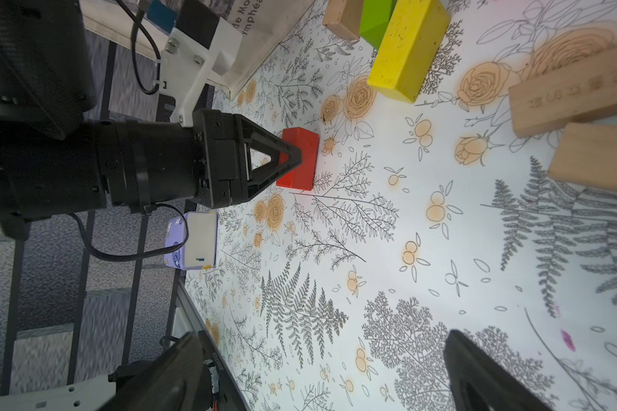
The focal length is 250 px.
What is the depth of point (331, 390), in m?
0.231
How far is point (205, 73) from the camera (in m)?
0.191
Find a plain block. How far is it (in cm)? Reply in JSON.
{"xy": [574, 95], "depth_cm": 11.8}
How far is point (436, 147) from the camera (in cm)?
17.9
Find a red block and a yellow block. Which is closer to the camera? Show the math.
Red block: at (299, 177), depth ≈ 26.6 cm
Yellow block: at (421, 18), depth ≈ 16.8 cm
Compare the depths: 16.8 < 26.6
Answer: yellow block
